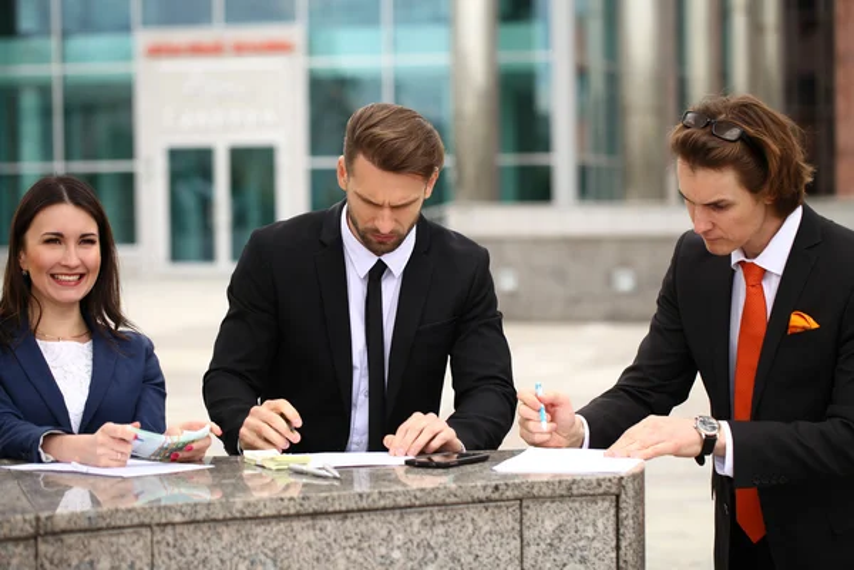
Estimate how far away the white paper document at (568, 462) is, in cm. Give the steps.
Edges: (505, 459), (642, 462)
True span ≈ 33.0 cm
Span in pixels = √((642 - 505)² + (462 - 459)²) = 137 px
Focal length ≈ 1420 px
Distance from the camera = focal length × true span / span in pixels = 1420 × 33.0 / 137 = 342.0 cm
